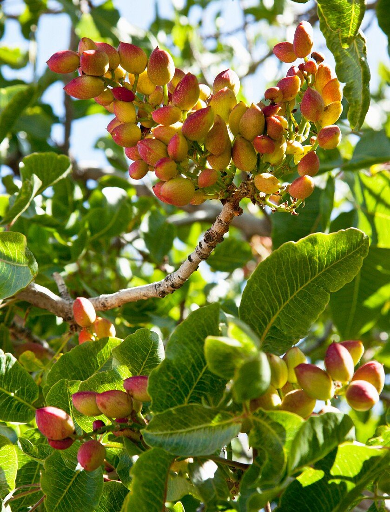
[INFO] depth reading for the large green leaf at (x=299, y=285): 48.0 centimetres
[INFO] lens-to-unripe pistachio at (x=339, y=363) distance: 44.2 centimetres
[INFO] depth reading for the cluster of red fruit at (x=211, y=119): 48.9 centimetres
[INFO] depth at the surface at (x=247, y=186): 51.7 centimetres
